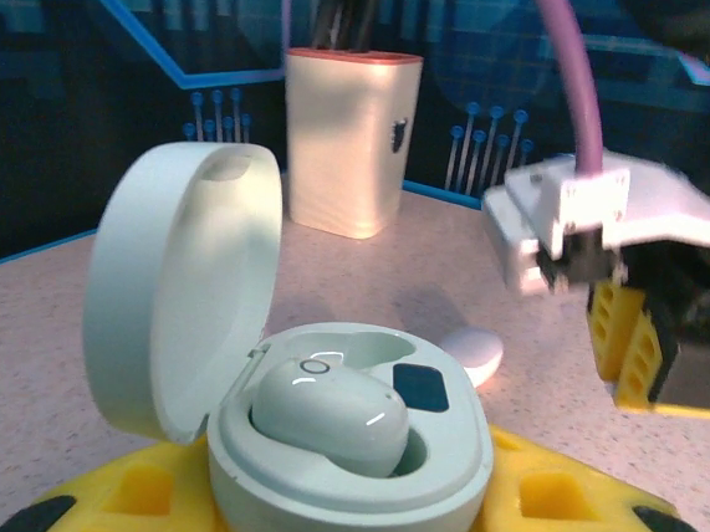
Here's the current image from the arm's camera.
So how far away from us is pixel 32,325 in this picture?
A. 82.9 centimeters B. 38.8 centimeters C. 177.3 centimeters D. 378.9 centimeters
B

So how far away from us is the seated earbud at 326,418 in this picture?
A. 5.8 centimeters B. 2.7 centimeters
A

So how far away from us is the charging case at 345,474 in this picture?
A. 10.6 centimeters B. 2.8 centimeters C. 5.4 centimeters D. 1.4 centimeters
C

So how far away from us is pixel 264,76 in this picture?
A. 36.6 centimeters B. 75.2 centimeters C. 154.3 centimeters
B

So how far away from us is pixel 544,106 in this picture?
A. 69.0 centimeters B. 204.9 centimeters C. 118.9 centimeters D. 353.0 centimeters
A

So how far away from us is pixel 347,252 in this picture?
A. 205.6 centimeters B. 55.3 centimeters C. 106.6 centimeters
B

